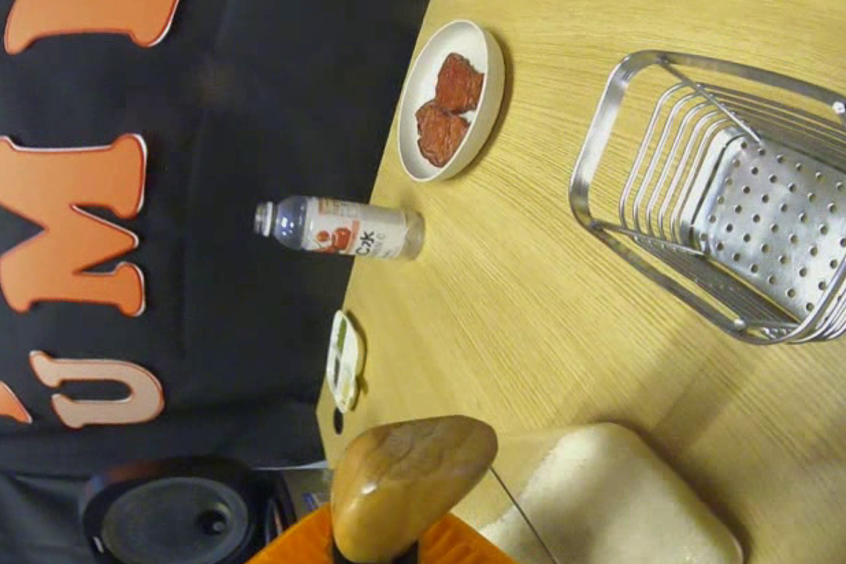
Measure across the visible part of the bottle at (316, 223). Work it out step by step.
Real span ≈ 19.1 cm
Opposite edges: (256, 217), (424, 236)
Span in pixels = sqrt((424 - 256)^2 + (236 - 217)^2) = 169 px
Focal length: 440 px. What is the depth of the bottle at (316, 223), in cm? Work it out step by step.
Distance from the camera = focal length * real span / span in pixels = 440 * 19.1 / 169 = 49.7 cm
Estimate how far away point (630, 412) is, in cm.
22.8
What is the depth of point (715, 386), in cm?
17.3
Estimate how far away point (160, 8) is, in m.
0.45
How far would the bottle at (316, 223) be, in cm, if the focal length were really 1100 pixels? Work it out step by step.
Distance from the camera = focal length * real span / span in pixels = 1100 * 19.1 / 169 = 124.3 cm
